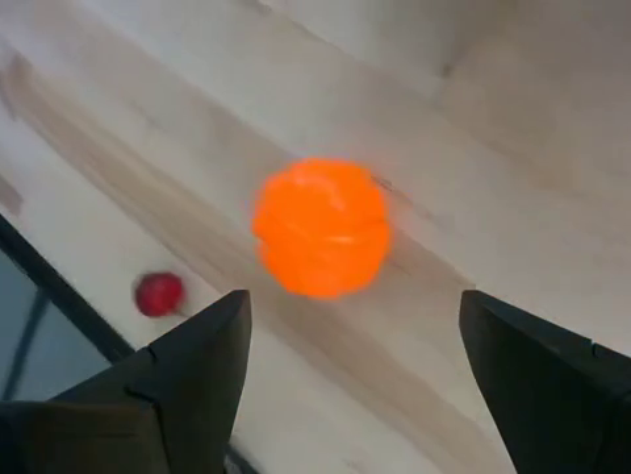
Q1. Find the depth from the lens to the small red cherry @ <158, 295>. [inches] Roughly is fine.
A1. 8

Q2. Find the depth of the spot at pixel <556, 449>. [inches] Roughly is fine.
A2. 3

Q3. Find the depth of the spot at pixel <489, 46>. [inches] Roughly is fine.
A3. 6

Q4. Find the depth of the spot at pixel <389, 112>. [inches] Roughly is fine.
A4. 7

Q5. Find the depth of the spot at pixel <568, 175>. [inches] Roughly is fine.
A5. 6

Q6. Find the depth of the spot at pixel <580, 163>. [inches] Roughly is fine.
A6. 6

